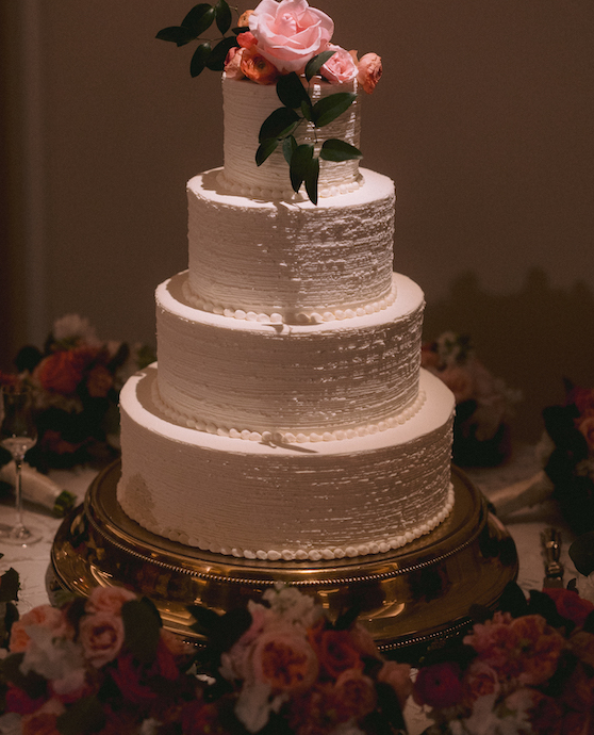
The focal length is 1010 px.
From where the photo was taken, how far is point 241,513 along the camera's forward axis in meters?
2.62

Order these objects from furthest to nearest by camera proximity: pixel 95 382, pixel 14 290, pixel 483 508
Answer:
1. pixel 14 290
2. pixel 95 382
3. pixel 483 508

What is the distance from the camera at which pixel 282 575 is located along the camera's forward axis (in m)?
2.56

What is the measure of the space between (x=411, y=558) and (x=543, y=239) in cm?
215

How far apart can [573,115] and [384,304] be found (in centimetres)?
190

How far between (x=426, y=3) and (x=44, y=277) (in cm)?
234

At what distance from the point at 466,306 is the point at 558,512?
1235 millimetres

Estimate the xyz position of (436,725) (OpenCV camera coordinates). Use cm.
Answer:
(31, 80, 224)

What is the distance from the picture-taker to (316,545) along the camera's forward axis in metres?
2.65

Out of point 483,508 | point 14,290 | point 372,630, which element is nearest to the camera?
point 372,630

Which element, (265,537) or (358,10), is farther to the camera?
(358,10)

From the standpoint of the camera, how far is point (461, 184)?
4.42 m

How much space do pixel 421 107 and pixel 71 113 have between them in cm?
170

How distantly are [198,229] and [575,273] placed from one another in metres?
2.23

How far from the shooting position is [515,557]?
9.89 ft

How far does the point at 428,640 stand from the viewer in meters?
2.57

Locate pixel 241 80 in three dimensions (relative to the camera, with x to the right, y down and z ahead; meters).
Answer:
(-0.14, -0.74, 2.62)

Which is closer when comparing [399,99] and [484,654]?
[484,654]

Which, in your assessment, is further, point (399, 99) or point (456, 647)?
point (399, 99)

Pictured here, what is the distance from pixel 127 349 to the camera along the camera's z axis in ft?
13.2

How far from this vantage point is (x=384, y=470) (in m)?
2.65

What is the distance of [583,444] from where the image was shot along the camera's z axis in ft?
11.5

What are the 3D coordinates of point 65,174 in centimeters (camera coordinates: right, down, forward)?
(-114, -95, 499)
